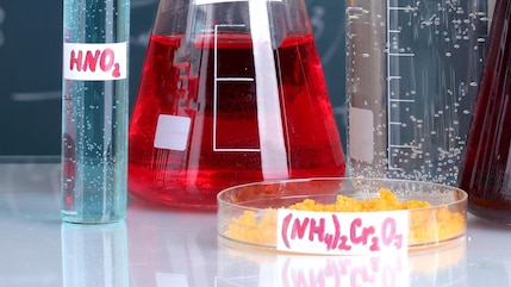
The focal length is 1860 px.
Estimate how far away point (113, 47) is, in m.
0.699
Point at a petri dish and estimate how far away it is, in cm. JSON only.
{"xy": [342, 216], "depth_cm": 63.7}
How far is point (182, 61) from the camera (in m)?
0.720
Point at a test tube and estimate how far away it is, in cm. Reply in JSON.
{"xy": [95, 81], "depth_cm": 69.6}
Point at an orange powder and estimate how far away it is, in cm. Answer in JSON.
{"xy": [385, 200], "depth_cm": 67.1}
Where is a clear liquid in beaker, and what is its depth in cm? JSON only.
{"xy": [413, 69], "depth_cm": 71.1}
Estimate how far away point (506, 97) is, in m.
0.677
